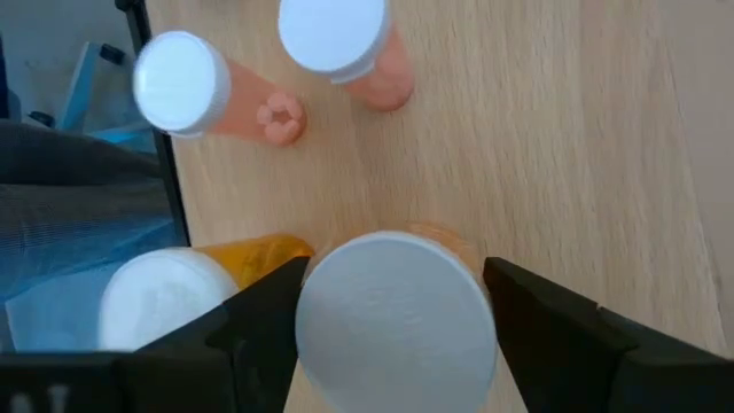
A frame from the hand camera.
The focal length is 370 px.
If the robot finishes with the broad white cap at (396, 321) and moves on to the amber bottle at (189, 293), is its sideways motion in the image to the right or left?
left
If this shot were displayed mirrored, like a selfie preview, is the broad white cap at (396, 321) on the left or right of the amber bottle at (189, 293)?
left
